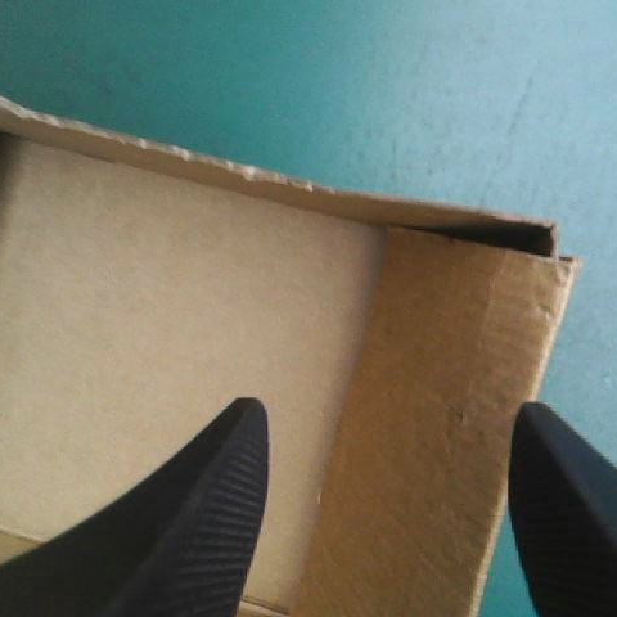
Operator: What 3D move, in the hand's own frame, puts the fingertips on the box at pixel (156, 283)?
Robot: Left by 9.7 centimetres, down by 2.4 centimetres, forward by 14.7 centimetres.
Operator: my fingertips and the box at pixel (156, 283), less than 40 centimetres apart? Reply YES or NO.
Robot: YES.
